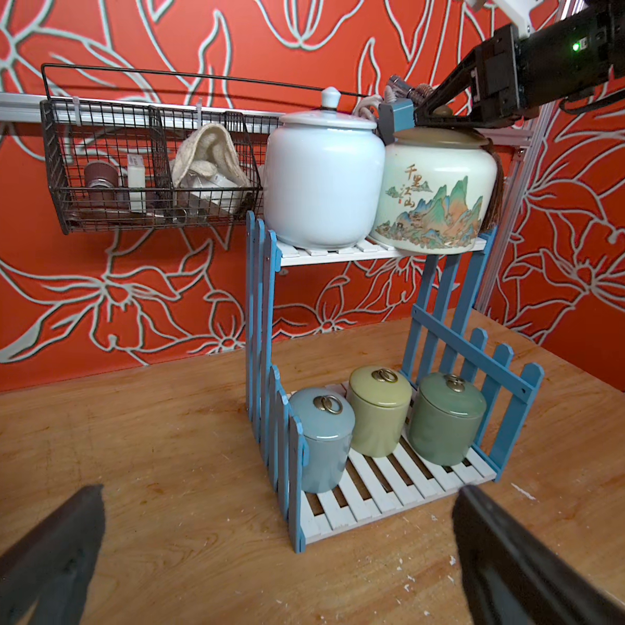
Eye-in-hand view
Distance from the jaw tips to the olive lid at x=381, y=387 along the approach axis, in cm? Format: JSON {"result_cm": 28.8}
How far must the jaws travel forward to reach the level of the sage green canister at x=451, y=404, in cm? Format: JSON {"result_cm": 26.9}
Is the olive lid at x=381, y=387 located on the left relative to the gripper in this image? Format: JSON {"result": false}
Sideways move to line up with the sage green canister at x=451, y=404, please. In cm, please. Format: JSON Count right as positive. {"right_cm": 21.7}
